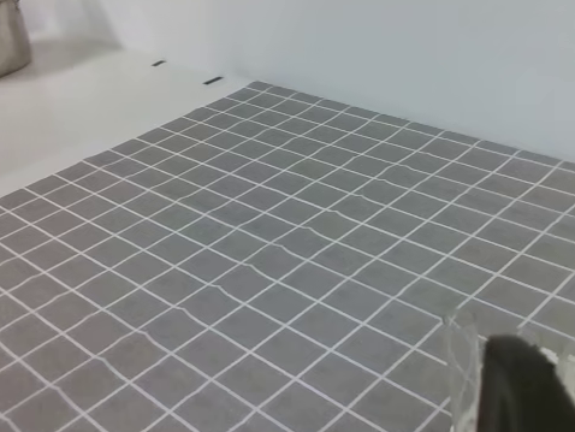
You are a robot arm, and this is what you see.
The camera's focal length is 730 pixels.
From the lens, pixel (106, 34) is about 126.0 cm away.
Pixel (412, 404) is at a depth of 48.0 cm.
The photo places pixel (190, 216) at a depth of 72.7 cm.
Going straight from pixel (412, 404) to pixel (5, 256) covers 41.4 cm.
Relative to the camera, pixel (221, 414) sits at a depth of 48.8 cm.
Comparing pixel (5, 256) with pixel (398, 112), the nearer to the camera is pixel (5, 256).
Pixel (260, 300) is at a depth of 59.5 cm.
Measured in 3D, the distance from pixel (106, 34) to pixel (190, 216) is 65.1 cm.
